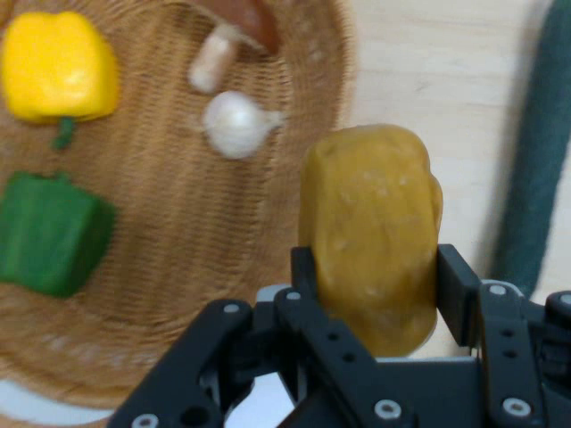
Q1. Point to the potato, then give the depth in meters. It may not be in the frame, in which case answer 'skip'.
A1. x=370, y=234, 0.178m

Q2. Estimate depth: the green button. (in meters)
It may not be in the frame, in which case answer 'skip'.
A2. skip

